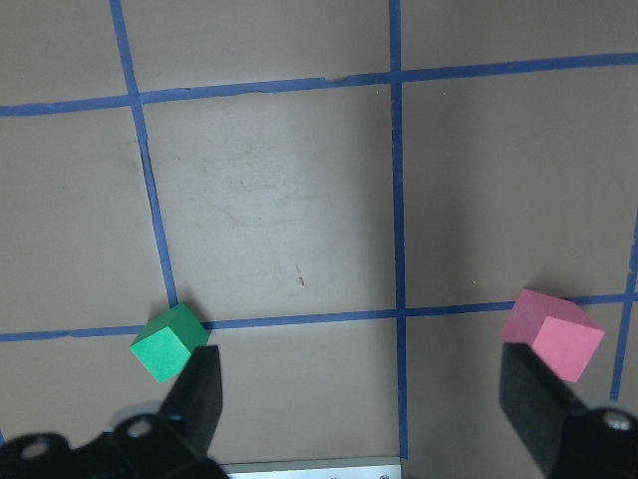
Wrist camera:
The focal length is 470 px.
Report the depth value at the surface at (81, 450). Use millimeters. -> Roughly 100 mm
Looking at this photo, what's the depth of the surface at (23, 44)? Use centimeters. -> Roughly 40.6 cm
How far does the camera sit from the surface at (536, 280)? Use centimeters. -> Roughly 47.5 cm
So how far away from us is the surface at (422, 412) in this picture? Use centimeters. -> Roughly 52.9 cm
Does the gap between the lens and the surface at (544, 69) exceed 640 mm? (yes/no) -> No
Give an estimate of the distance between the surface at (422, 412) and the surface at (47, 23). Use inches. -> Roughly 21.1 in
